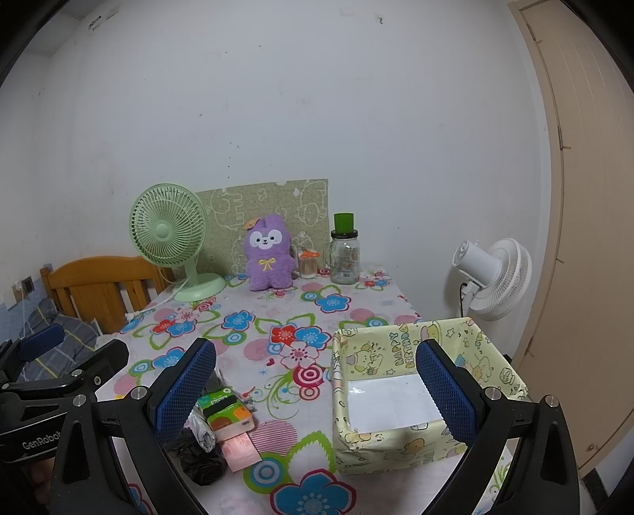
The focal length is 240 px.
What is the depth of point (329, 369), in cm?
36.3
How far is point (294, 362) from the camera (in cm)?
38.5
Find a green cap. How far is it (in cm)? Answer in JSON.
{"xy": [344, 220], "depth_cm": 61.2}
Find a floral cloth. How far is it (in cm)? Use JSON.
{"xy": [272, 338], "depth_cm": 44.6}
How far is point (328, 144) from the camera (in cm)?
66.1
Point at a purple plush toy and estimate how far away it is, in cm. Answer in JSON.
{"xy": [267, 242], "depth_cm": 65.9}
